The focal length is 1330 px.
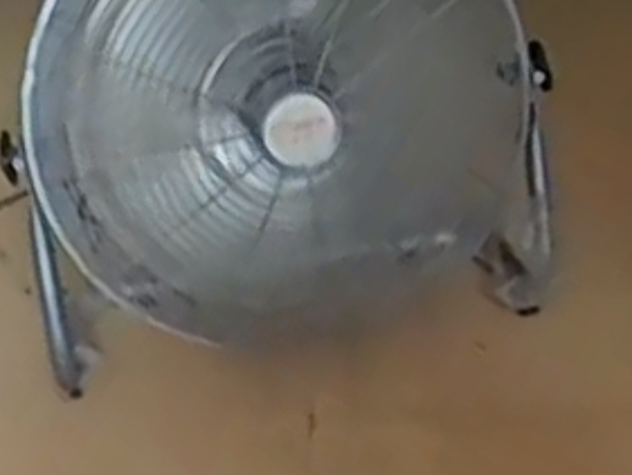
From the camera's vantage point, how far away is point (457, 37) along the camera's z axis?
4.071 ft

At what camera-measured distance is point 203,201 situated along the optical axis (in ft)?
4.078

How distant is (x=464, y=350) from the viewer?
138.2 cm

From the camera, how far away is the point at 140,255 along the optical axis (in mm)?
1276

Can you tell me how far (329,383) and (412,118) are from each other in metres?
0.275

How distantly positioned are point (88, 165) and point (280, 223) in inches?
7.37

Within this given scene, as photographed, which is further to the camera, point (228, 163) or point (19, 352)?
point (19, 352)

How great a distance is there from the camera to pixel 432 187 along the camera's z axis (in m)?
1.414

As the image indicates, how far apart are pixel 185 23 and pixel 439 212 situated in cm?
40.7

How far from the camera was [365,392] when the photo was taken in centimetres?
132.8

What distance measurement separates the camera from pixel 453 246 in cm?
148.7

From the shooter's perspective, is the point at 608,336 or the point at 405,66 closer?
the point at 405,66

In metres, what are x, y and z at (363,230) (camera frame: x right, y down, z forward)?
(0.052, -0.008, 1.474)

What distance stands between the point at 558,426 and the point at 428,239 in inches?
9.59

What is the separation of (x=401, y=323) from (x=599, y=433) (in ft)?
0.750

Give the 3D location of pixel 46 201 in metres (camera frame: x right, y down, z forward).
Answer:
(-0.257, -0.034, 1.258)

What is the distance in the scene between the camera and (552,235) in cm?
134.0

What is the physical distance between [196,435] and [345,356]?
0.172 metres

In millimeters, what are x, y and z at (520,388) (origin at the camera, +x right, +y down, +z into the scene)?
(209, 153, 1388)

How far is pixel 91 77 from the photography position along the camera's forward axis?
1195mm

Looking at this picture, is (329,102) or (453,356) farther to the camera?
(453,356)
